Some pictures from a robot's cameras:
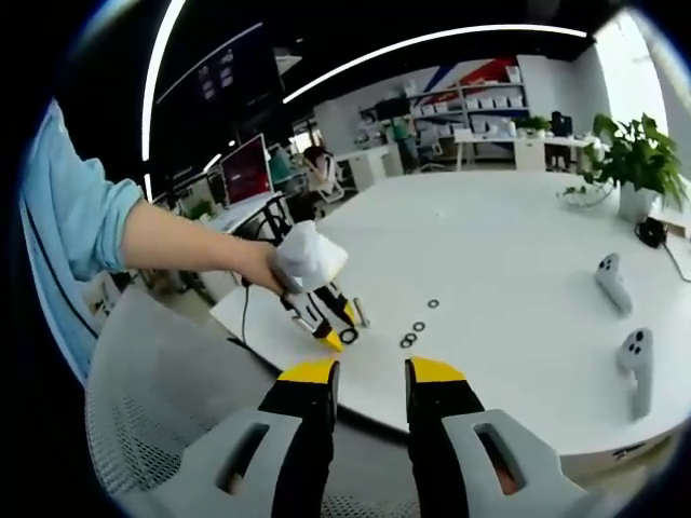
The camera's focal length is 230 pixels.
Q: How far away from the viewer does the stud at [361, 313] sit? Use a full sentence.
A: The camera's distance to the stud at [361, 313] comes out to 36.7 centimeters.
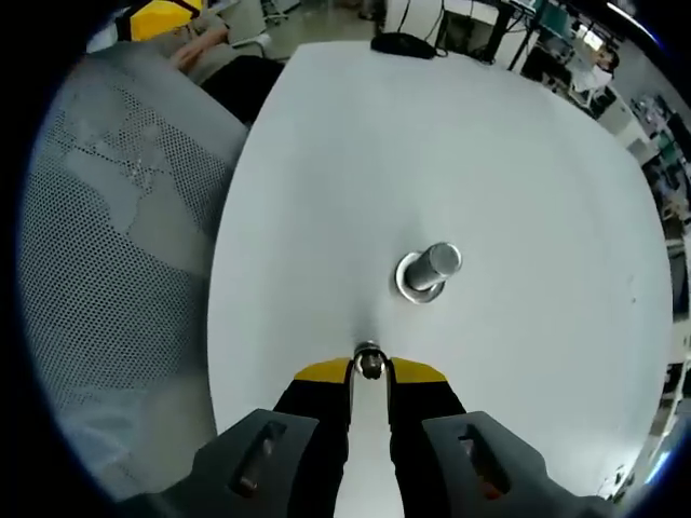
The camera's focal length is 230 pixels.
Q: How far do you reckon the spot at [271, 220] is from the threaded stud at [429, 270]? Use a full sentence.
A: The estimated distance from the threaded stud at [429, 270] to the spot at [271, 220] is 13.6 centimeters.
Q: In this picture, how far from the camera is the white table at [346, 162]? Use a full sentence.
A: The estimated depth of the white table at [346, 162] from the camera is 19.7 centimeters.
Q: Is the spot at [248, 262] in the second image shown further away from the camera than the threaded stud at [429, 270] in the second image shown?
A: Yep.
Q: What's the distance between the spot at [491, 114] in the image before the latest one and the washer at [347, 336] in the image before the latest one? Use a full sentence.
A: The spot at [491, 114] in the image before the latest one and the washer at [347, 336] in the image before the latest one are 522.4 centimeters apart.
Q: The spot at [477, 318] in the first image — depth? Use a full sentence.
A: By my estimate, the spot at [477, 318] in the first image is 31.9 centimeters from the camera.
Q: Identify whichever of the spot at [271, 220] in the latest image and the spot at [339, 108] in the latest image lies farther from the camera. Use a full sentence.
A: Of the spot at [271, 220] in the latest image and the spot at [339, 108] in the latest image, the one sitting further away is the spot at [339, 108] in the latest image.
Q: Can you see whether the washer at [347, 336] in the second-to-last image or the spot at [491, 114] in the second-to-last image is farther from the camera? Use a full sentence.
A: Measured from the camera, the farther of the washer at [347, 336] in the second-to-last image and the spot at [491, 114] in the second-to-last image is the spot at [491, 114] in the second-to-last image.
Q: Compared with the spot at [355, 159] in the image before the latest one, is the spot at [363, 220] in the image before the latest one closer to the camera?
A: Yep.
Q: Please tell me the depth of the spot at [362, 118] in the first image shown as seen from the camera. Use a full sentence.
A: The distance between the lens and the spot at [362, 118] in the first image shown is 521.3 centimeters.
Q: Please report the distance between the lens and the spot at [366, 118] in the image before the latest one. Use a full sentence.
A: The z-distance from the camera to the spot at [366, 118] in the image before the latest one is 516.4 centimeters.
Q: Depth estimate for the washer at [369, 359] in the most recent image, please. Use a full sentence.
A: The washer at [369, 359] in the most recent image is at a depth of 12.2 centimeters.
